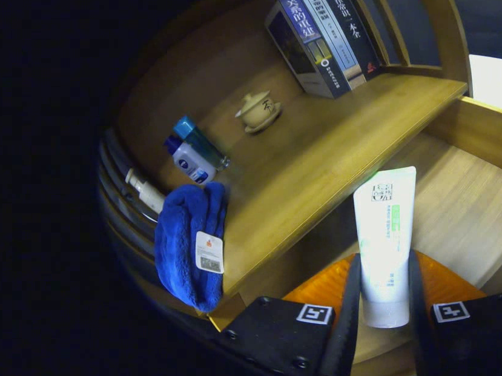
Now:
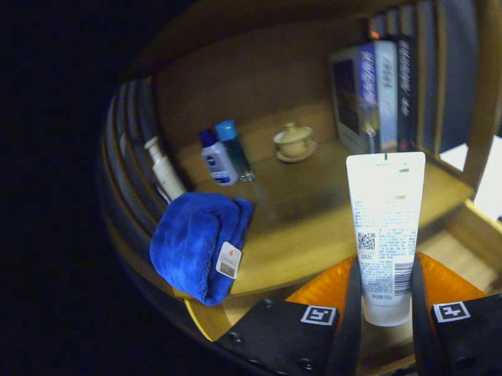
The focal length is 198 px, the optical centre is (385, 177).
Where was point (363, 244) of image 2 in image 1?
moved
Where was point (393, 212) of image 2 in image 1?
moved
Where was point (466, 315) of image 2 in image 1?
on the gripper
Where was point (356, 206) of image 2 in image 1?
moved
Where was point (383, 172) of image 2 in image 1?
moved
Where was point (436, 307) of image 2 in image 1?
on the gripper
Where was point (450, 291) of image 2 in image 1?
on the gripper
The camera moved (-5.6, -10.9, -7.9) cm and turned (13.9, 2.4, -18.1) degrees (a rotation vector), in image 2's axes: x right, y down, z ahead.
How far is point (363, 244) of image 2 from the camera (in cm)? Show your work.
Match in image 1: it moved, so can't triangulate
Estimated depth ≈ 10.5 cm
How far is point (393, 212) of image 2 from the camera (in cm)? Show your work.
Match in image 1: it moved, so can't triangulate
Estimated depth ≈ 10.0 cm
